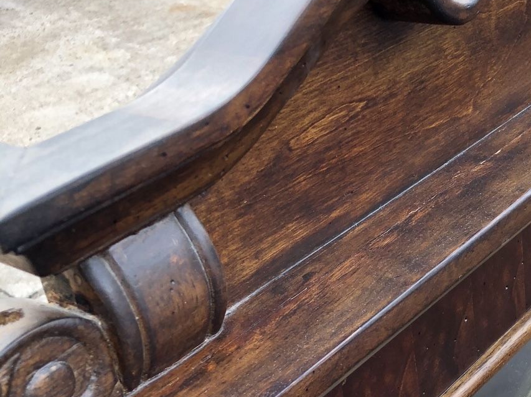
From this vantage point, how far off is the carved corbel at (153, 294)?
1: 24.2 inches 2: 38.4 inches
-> 2
